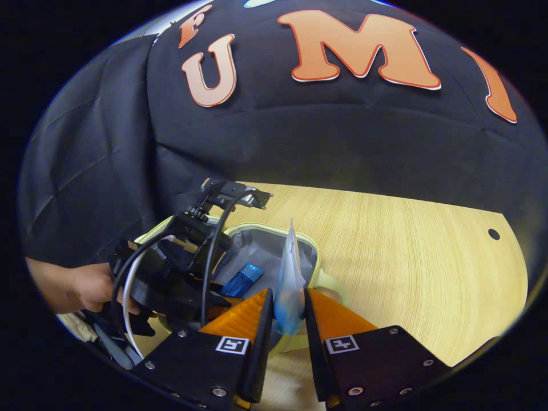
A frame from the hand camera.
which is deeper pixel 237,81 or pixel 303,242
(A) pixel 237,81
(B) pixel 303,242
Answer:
A
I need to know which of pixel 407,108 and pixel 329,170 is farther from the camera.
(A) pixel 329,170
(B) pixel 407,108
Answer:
A
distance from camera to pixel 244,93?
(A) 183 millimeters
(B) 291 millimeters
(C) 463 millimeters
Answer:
C
